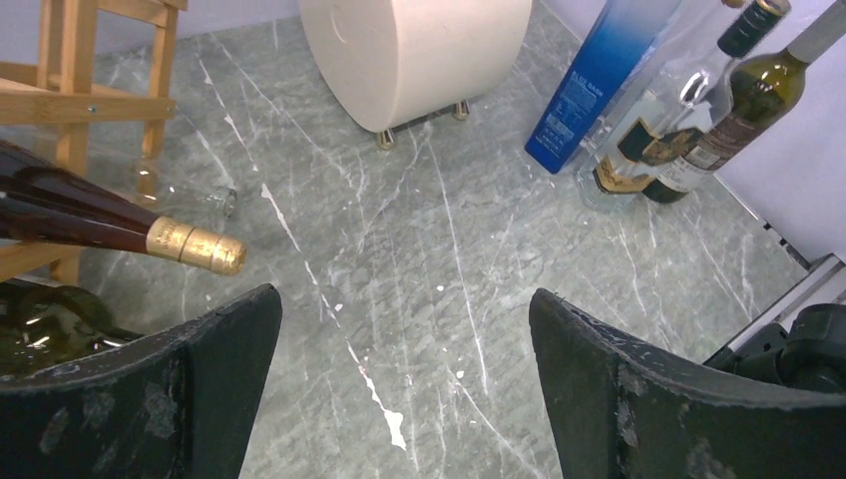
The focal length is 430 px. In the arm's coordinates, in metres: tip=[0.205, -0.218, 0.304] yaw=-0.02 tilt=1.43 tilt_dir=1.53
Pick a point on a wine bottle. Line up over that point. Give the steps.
Wine bottle: pixel (57, 209)
Going straight down, the gripper lands at: (352, 421)
Gap right in the image ≈ -0.218 m
Gap up in the image ≈ 0.103 m
Image right, in the arm's axes = (cos(yaw), sin(yaw)) = (cos(-0.02), sin(-0.02)) = (1.000, -0.020)
Image up, in the arm's axes = (-sin(yaw), cos(yaw)) = (0.020, 1.000)
Move = gap right × image right + gap up × image up = -0.218 × (1.000, -0.020) + 0.103 × (0.020, 1.000) = (-0.216, 0.107) m
New position = tip + move = (0.205, -0.218) + (-0.216, 0.107) = (-0.011, -0.111) m
Distance to move = √((-0.216)² + 0.107²) = 0.241 m
Lined up to begin with (within 0.02 m)? 0.241 ≥ 0.02, so no
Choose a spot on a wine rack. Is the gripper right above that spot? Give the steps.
Wine rack: pixel (51, 95)
Going straight down, the gripper lands at: (352, 421)
Gap right in the image ≈ -0.229 m
Gap up in the image ≈ 0.167 m
Image right, in the arm's axes = (cos(yaw), sin(yaw)) = (cos(-0.02), sin(-0.02)) = (1.000, -0.020)
Image up, in the arm's axes = (-sin(yaw), cos(yaw)) = (0.020, 1.000)
Move = gap right × image right + gap up × image up = -0.229 × (1.000, -0.020) + 0.167 × (0.020, 1.000) = (-0.226, 0.172) m
New position = tip + move = (0.205, -0.218) + (-0.226, 0.172) = (-0.021, -0.046) m
Distance to move = √((-0.226)² + 0.172²) = 0.284 m
Lined up (within 0.02 m)? 0.284 ≥ 0.02, so no
